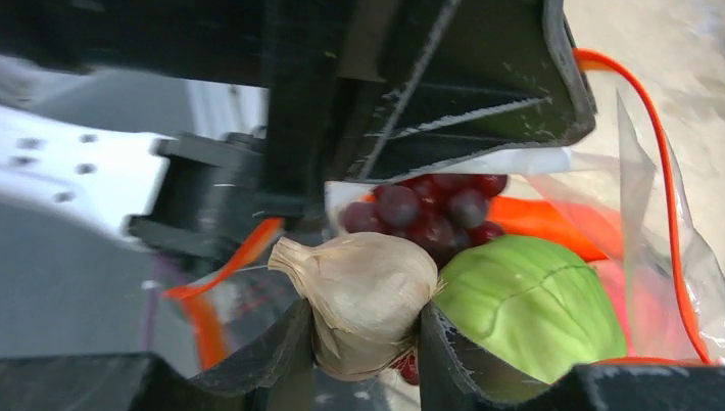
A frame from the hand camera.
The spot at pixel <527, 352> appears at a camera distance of 6 in.
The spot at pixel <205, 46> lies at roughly 3 in from the camera.
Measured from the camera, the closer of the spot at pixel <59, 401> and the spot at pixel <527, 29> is the spot at pixel <59, 401>.
